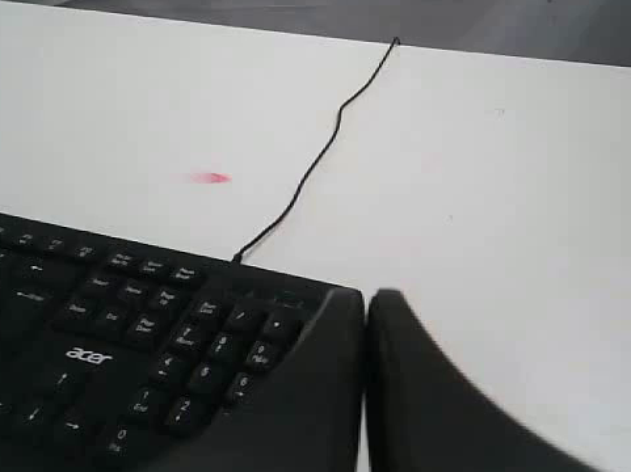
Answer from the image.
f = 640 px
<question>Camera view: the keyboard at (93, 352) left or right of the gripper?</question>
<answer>Left.</answer>
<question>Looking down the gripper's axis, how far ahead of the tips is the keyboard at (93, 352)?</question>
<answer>Approx. 15.2 centimeters.</answer>
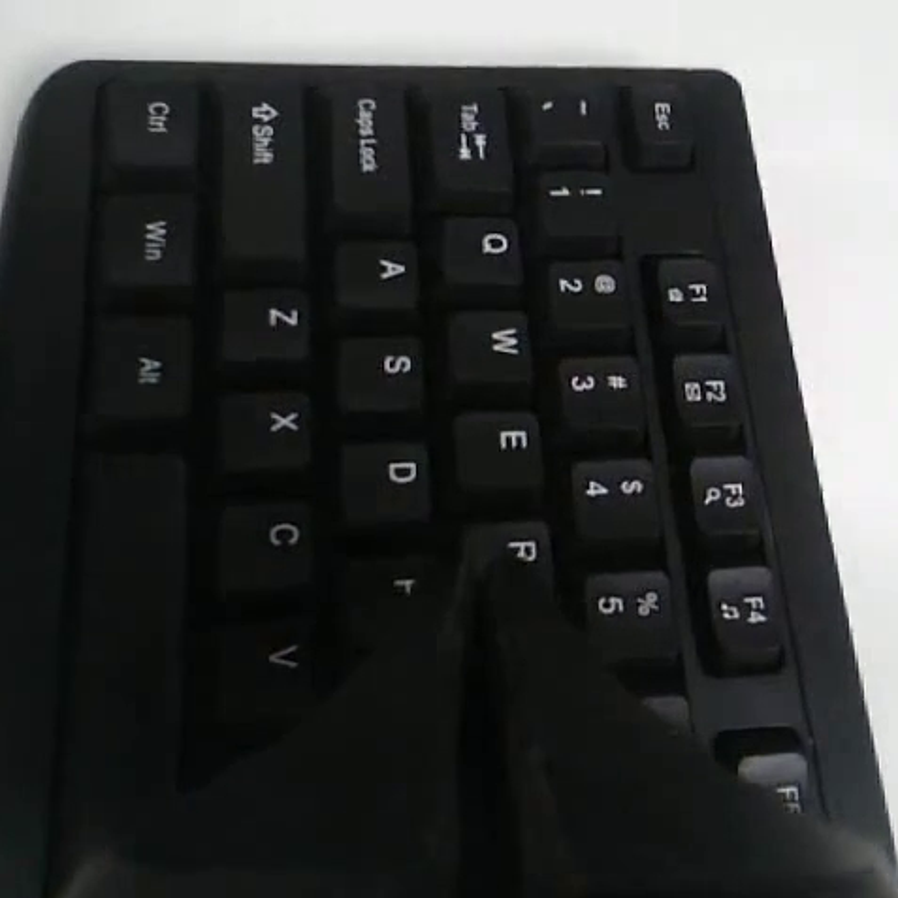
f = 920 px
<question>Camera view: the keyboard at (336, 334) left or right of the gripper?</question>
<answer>Left.</answer>
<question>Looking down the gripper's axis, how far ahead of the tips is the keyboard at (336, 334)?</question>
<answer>Approx. 5.3 centimeters.</answer>
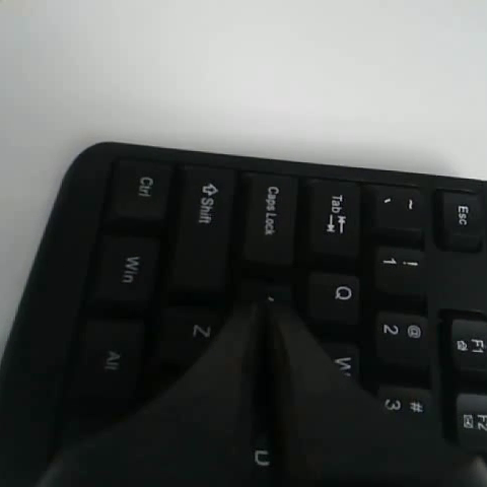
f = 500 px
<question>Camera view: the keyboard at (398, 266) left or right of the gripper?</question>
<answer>Right.</answer>
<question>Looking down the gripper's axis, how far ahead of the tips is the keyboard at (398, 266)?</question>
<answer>Approx. 2.6 centimeters.</answer>
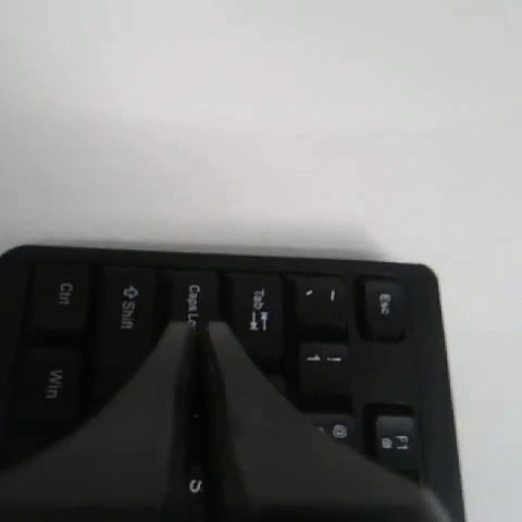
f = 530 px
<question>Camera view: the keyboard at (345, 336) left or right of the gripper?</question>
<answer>Right.</answer>
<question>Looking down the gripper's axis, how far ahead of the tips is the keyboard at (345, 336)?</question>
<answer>Approx. 3.4 centimeters.</answer>
